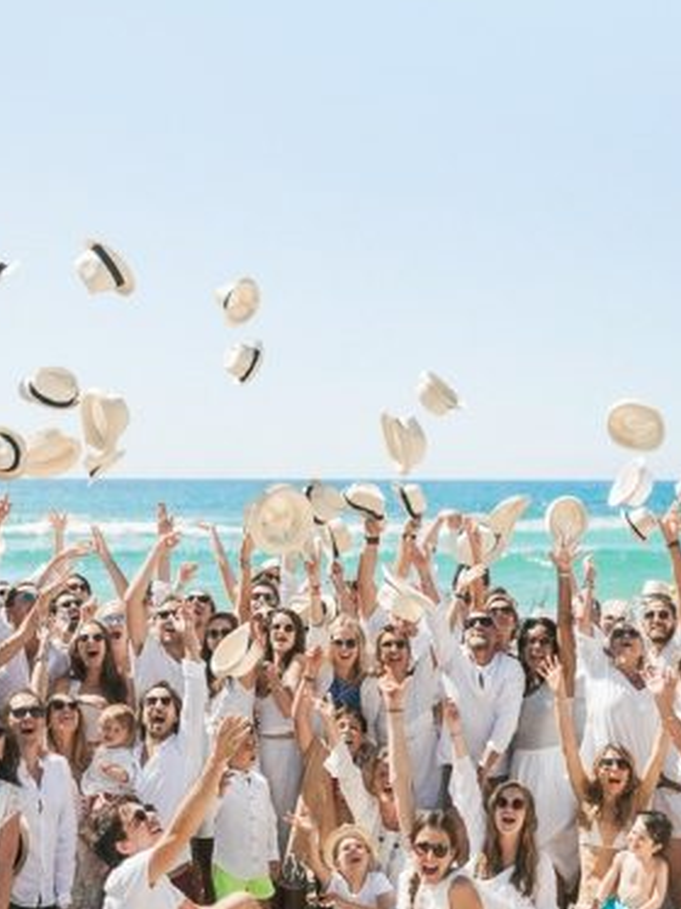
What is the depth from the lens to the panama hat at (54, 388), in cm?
843.8
